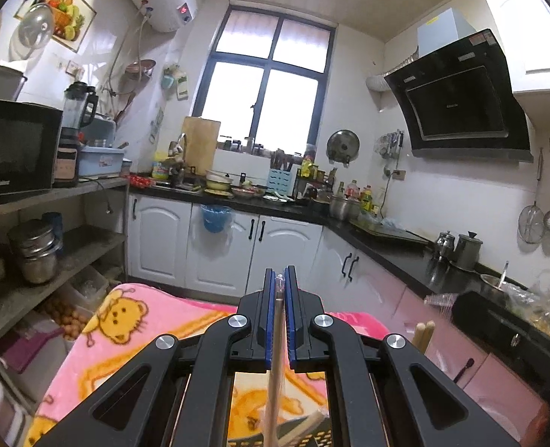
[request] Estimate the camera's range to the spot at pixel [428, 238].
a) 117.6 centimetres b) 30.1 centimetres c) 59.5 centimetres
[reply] a)
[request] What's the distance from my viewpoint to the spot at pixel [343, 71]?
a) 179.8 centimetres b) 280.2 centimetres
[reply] a)
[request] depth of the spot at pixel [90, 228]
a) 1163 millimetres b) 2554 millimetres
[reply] a)
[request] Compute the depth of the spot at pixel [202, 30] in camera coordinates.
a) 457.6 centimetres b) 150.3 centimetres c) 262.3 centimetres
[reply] b)
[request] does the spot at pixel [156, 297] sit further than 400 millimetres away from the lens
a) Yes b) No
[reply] a)
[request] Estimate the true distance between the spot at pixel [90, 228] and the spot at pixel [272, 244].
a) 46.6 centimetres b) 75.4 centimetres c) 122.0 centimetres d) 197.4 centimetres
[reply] c)
